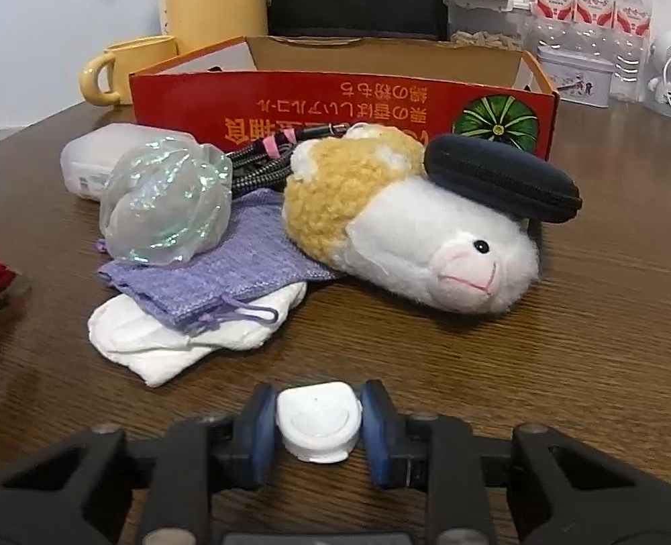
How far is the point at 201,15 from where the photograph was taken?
568mm

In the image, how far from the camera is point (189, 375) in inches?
7.39

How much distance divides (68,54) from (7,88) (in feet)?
0.964

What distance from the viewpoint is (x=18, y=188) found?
1.187 ft

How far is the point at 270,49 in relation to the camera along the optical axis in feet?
1.780

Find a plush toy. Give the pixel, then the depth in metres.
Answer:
(411, 222), 0.200 metres

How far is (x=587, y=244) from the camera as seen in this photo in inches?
10.64

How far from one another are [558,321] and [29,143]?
543 millimetres

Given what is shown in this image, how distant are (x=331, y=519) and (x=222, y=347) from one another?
0.268ft

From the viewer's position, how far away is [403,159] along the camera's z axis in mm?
226

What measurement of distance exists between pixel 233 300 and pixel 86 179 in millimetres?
186

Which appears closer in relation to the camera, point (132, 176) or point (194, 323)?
point (194, 323)

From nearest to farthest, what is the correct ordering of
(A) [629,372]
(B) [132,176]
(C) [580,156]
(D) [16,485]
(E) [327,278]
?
(D) [16,485]
(A) [629,372]
(B) [132,176]
(E) [327,278]
(C) [580,156]

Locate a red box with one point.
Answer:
[343, 116]

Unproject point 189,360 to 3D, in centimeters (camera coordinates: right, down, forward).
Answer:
(-5.6, 3.4, 18.5)

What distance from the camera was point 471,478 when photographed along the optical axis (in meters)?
0.074

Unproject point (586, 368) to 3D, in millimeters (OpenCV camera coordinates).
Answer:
(105, 40, 188)

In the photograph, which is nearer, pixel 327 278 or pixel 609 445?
pixel 609 445

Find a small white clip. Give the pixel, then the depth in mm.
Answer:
[317, 420], 151 mm

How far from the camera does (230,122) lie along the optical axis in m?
0.365
